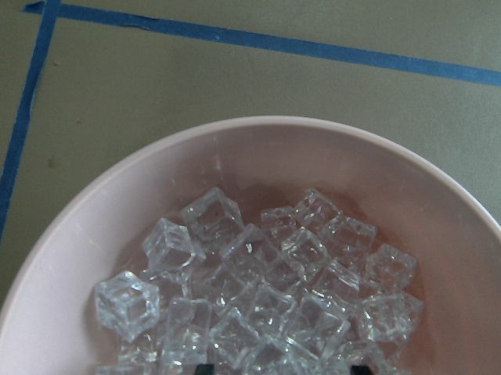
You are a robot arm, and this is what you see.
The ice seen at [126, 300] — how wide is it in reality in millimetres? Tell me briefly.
Looks like 33 mm.

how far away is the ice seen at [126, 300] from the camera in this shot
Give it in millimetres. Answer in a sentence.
Its depth is about 177 mm.

